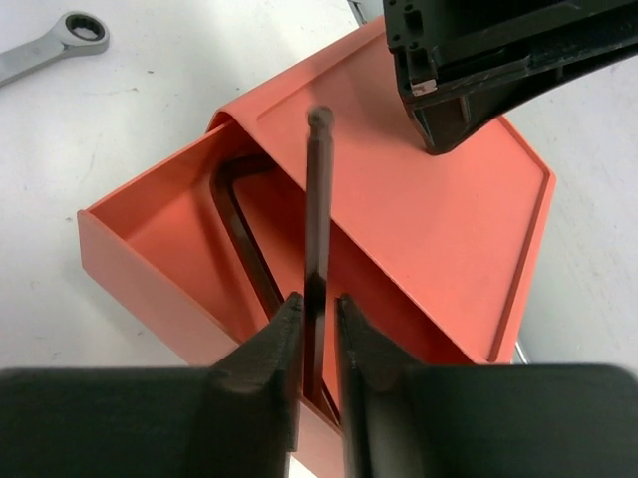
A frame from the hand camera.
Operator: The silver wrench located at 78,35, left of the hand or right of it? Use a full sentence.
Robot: Aligning the TCP with the silver wrench located at 78,35 requires a shift to the left.
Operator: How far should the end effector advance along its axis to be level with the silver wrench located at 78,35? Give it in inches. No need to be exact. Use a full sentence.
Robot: Depth-wise, along the approach, the silver wrench located at 78,35 lies in front of the fingers by 9in.
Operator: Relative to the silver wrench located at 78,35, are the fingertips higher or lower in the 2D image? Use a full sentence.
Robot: The fingertips are lower in the 2D image.
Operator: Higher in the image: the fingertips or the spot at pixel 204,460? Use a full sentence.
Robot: The fingertips are higher in the image.
